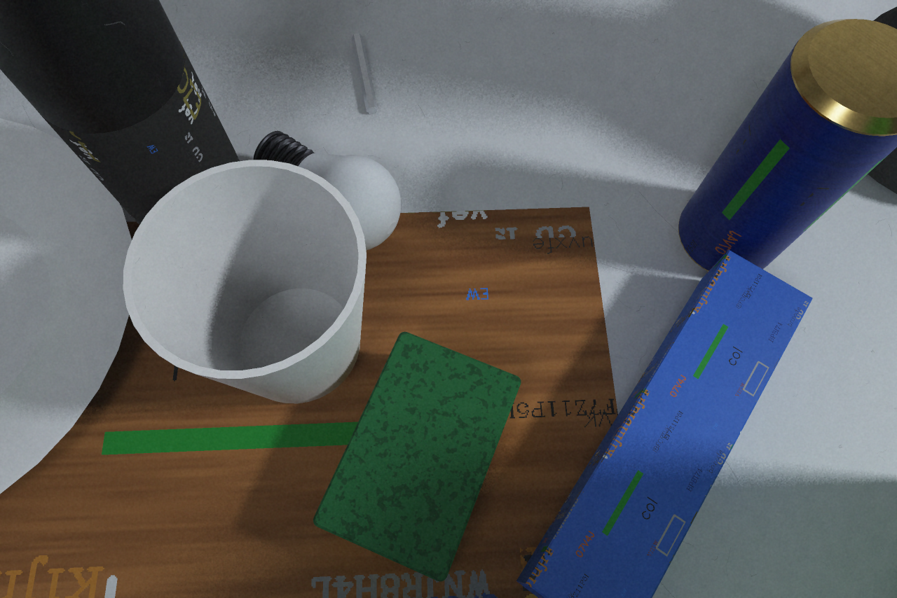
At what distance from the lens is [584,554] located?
0.265 meters

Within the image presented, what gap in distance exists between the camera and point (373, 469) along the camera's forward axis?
276 mm

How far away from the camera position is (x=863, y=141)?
236 millimetres

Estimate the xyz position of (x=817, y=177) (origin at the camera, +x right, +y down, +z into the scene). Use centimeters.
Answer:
(14.5, -4.8, 26.0)

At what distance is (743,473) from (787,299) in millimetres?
85

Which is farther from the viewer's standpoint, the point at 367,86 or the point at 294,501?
the point at 367,86

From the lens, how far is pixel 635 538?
10.54 inches

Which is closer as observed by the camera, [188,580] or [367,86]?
[188,580]

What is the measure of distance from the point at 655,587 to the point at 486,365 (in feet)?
0.367

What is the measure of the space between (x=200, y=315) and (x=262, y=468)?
0.079 meters

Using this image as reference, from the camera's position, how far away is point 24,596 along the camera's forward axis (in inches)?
11.50

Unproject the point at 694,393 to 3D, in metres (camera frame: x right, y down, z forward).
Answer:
(0.109, 0.042, 0.291)

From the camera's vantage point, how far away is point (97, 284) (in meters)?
0.334

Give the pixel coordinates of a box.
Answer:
[669,439]

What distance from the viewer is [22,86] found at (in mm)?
227

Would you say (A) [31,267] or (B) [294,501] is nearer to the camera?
(B) [294,501]

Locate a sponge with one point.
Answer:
[419, 456]

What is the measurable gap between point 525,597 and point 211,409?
0.568 ft

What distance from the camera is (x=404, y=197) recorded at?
0.370m
